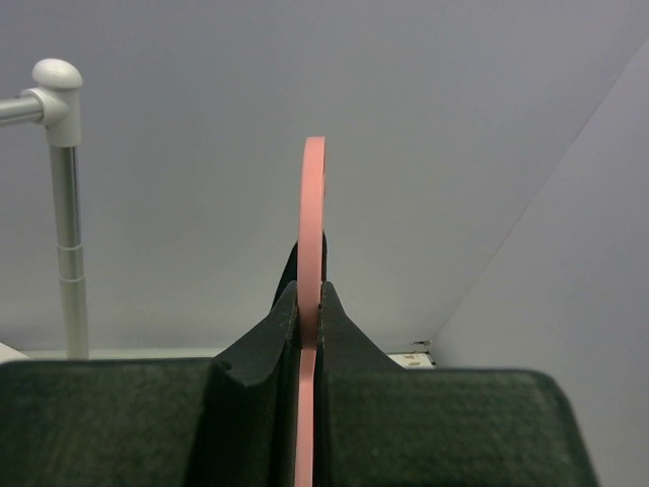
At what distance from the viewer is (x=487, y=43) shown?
52.9 cm

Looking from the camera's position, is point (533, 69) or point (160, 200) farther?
point (533, 69)

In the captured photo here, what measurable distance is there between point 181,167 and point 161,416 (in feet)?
1.701

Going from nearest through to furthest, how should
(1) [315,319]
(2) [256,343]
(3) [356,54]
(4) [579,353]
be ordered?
1. (2) [256,343]
2. (1) [315,319]
3. (3) [356,54]
4. (4) [579,353]

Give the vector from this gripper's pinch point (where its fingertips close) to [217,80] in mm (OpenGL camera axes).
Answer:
(-124, 217, -308)

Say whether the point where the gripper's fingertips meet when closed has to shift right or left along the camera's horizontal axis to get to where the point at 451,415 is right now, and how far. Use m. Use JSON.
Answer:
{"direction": "right", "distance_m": 0.018}

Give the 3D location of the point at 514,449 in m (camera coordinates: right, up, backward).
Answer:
(0.015, -0.016, -0.031)

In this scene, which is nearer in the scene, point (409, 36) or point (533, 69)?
point (409, 36)

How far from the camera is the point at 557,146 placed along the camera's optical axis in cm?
68.1

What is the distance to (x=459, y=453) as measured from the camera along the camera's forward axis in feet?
0.101

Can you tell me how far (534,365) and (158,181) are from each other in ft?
2.258

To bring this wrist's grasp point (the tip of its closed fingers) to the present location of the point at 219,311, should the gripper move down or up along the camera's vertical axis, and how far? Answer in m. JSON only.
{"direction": "down", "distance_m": 0.088}

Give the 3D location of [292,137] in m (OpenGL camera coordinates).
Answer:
(-0.051, 0.145, -0.526)

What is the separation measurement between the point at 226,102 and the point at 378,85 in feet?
0.649

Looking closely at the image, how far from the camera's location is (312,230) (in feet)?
0.384

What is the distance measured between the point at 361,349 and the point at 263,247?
54.8cm

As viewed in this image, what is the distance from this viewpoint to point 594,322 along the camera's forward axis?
0.622 metres

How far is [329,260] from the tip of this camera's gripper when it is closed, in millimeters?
537

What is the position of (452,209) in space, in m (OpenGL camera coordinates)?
(0.215, 0.065, -0.697)

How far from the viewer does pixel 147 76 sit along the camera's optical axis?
43.1 cm

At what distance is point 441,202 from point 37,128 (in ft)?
1.882

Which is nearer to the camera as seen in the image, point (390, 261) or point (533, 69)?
point (533, 69)

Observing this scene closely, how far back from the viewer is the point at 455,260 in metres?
0.789

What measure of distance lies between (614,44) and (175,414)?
775 millimetres

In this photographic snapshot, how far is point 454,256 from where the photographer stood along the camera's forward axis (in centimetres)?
77.9

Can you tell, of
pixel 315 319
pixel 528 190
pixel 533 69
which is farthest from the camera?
pixel 528 190

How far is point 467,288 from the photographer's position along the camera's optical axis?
2.831ft
